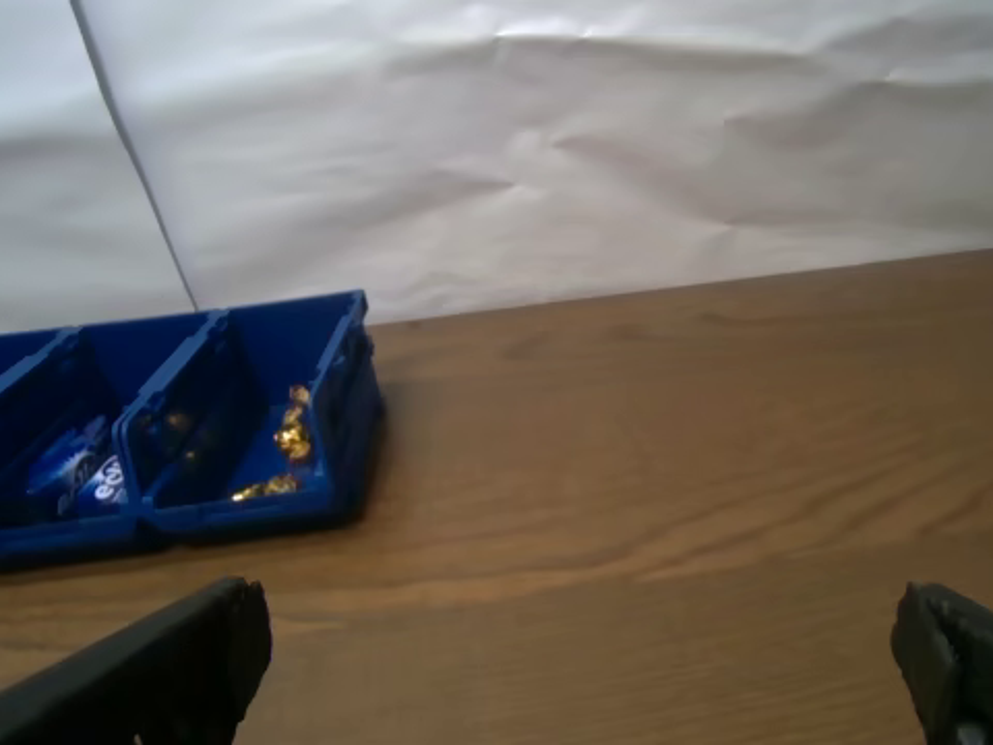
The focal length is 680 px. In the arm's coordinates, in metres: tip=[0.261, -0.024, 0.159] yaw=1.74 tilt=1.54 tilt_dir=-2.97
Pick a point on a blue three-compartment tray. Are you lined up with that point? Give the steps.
Blue three-compartment tray: at (189, 375)
Where the gripper would land, going straight down: below the picture
Gap right in the picture ≈ -0.251 m
Gap up in the picture ≈ 0.270 m
Picture right, in the arm's axes = (cos(yaw), sin(yaw)) = (cos(1.74), sin(1.74)) = (-0.168, 0.986)
Picture up, in the arm's axes = (-sin(yaw), cos(yaw)) = (-0.986, -0.168)
Move = gap right × picture right + gap up × picture up = -0.251 × (-0.168, 0.986) + 0.270 × (-0.986, -0.168) = (-0.224, -0.293) m
Target = tip + move = (0.261, -0.024) + (-0.224, -0.293) = (0.037, -0.317) m
Distance to move = √((-0.224)² + (-0.293)²) = 0.369 m
Lined up (within 0.02 m)? 0.369 ≥ 0.02, so no
